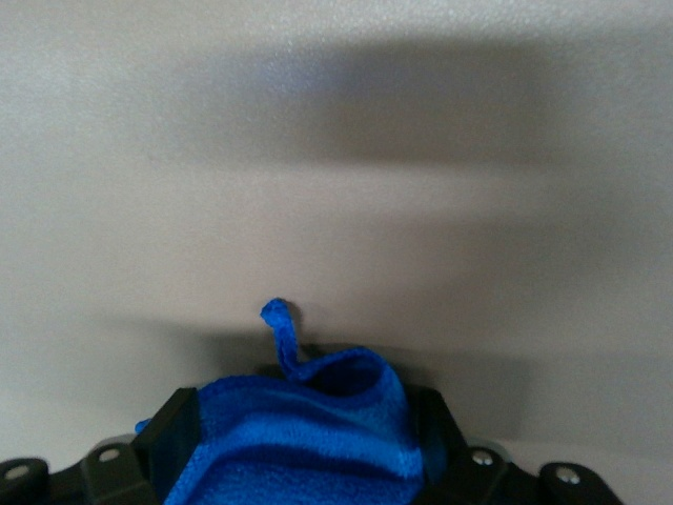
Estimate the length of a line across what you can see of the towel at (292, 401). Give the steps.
Actual span ≈ 7.0 cm
Edges: (200, 401), (406, 401)
Span in the image = 406 - 200 = 206 px
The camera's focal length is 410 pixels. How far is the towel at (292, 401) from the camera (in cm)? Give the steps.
Distance = focal length · actual span / span in the image = 410 · 7.0 / 206 = 13.9 cm
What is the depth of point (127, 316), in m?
0.160
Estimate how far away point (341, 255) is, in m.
0.128
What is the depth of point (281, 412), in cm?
13.5
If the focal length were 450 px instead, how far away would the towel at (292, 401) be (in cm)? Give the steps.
Distance = focal length · actual span / span in the image = 450 · 7.0 / 206 = 15.3 cm
